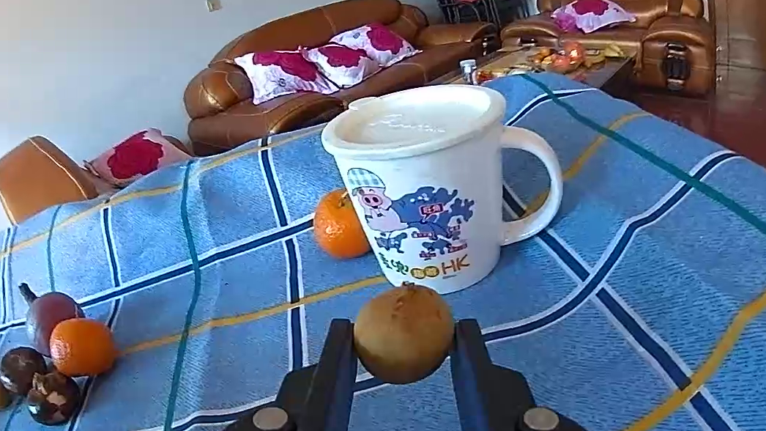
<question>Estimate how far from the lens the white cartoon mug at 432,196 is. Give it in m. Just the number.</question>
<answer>0.214</answer>
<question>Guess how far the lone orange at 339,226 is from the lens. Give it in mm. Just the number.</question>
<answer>288</answer>
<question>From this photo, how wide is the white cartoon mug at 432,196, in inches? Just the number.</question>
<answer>4.1</answer>
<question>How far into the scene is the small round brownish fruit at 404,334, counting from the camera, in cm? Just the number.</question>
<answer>10.4</answer>
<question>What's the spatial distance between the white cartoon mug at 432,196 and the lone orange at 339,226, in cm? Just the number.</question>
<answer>9.4</answer>
